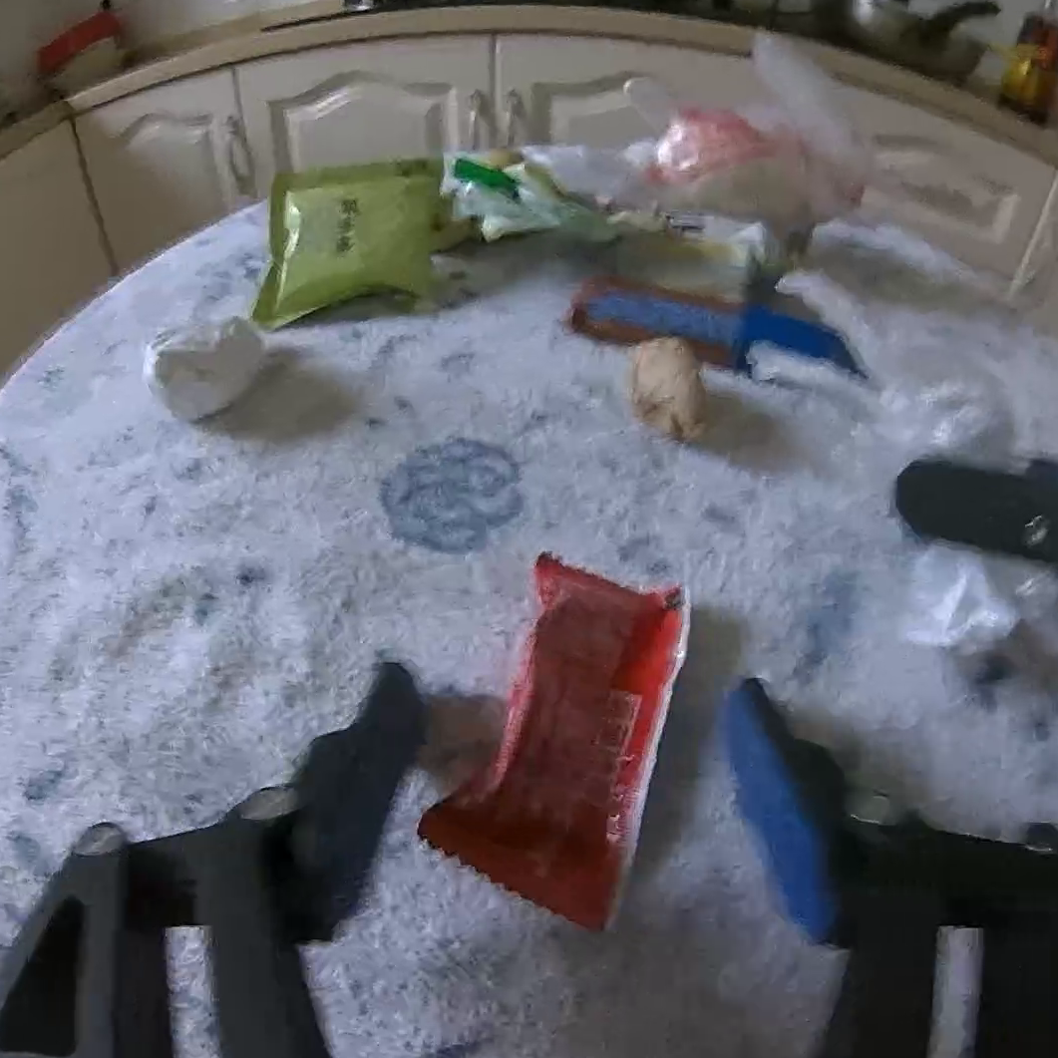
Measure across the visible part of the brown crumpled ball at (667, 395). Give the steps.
Real size: about 3.1 cm
Endpoints: (667, 337), (667, 435)
Size in pixels = 435 - 337 = 98 px
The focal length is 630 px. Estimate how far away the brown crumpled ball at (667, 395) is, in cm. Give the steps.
Distance from the camera = focal length * real size / size in pixels = 630 * 3.1 / 98 = 19.9 cm
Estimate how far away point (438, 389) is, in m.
0.205
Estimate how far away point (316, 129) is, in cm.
76.2
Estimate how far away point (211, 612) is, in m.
0.148
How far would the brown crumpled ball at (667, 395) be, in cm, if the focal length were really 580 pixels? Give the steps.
Distance from the camera = focal length * real size / size in pixels = 580 * 3.1 / 98 = 18.3 cm
